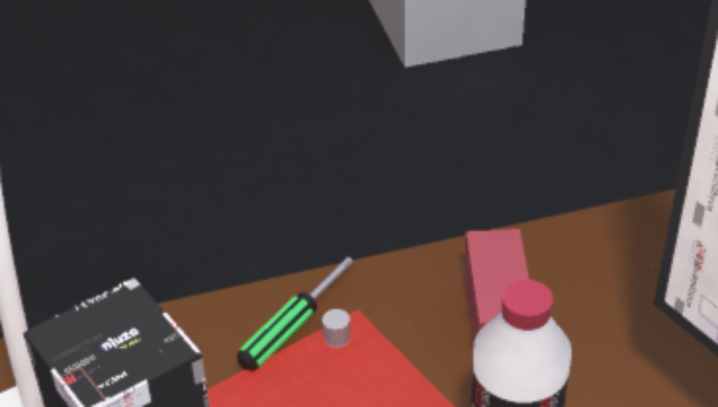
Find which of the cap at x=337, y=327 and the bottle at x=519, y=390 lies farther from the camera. The cap is further away.
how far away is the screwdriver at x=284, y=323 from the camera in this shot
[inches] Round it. Maybe 39 in.
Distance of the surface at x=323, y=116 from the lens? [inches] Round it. It's roughly 100 in from the lens.
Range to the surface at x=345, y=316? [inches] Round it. Maybe 39 in.
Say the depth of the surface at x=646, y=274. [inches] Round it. It's about 41 in away.
